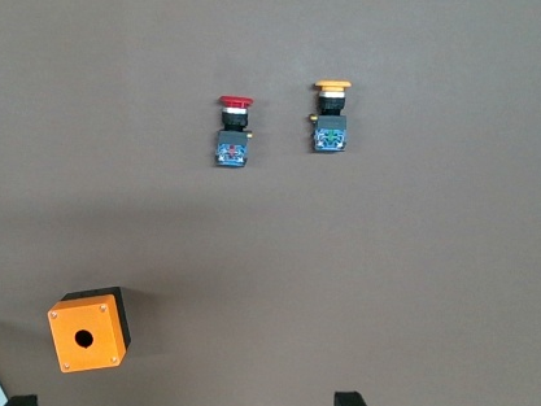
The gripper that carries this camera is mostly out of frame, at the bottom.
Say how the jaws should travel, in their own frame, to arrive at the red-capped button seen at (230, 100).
2.6cm right / 14.5cm up / 41.1cm forward
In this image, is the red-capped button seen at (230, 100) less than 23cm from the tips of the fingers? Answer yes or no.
No
